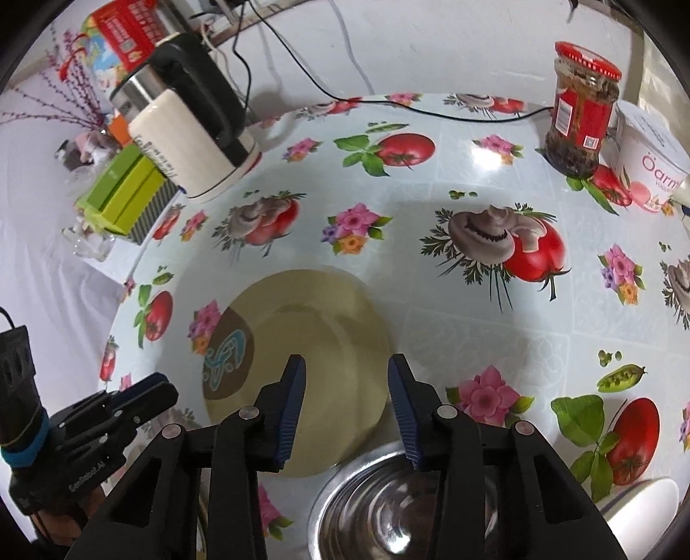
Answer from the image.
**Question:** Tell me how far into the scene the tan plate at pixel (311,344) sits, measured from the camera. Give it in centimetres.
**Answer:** 18.2 centimetres

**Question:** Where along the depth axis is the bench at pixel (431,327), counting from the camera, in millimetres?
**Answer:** 168 millimetres

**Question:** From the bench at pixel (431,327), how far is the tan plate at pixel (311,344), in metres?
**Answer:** 0.083 metres

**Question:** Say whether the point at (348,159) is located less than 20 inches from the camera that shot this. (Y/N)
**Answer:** Y

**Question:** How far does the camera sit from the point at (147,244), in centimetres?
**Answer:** 38.3 centimetres

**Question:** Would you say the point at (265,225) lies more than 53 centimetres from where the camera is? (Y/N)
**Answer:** N

